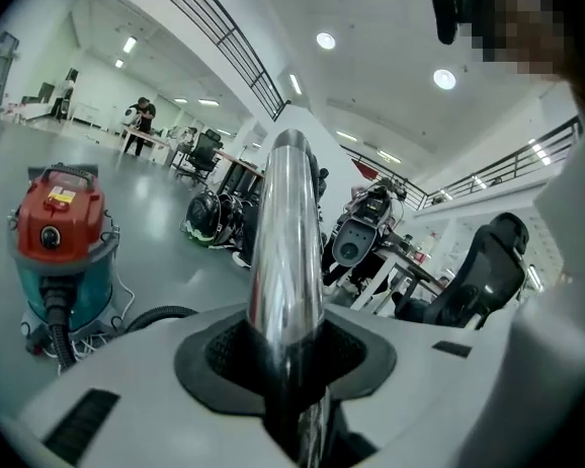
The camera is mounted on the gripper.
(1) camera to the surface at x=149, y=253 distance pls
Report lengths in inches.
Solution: It's about 26.5 inches away.
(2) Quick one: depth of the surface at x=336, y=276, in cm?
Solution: It's roughly 157.6 centimeters from the lens.
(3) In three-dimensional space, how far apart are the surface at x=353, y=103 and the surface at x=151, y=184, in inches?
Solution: I'd say 294.8 inches.
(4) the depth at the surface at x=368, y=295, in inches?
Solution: The camera is 41.0 inches from the surface at x=368, y=295.
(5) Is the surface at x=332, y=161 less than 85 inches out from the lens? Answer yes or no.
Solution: no
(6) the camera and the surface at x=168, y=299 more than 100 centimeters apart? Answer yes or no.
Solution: no
